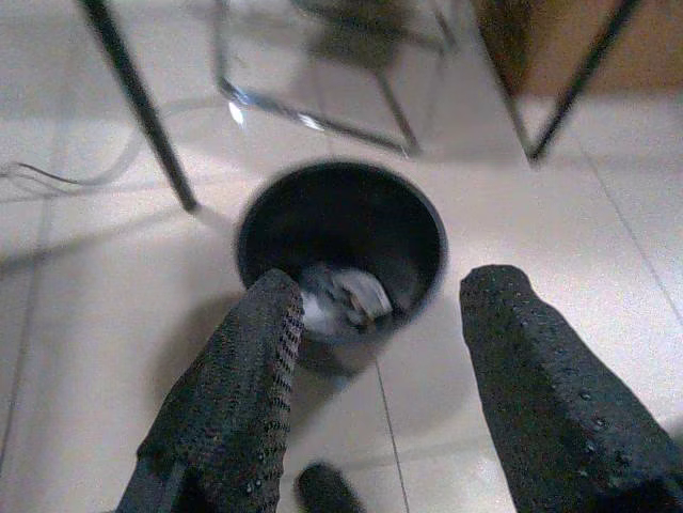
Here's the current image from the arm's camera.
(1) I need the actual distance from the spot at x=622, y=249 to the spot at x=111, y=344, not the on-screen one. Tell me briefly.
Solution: I'd say 90.2 centimetres.
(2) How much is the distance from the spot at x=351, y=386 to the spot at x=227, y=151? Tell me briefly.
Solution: Close to 50.4 centimetres.
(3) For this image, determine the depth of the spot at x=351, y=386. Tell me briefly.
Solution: It's roughly 67.2 centimetres from the lens.
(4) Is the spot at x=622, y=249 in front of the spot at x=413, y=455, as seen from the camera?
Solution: No
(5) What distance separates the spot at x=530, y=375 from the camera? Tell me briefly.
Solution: That's 6.8 centimetres.
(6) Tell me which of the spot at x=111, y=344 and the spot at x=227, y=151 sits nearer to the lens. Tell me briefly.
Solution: Going with the spot at x=111, y=344.
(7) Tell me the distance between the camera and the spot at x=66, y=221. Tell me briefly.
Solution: 77.3 centimetres, roughly.
